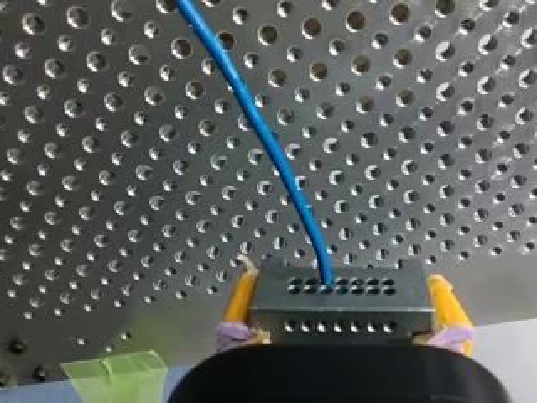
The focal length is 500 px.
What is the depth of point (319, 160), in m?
0.271
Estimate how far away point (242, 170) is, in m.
0.272
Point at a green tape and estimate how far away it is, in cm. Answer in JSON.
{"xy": [119, 378], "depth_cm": 36.9}
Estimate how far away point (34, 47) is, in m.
0.229
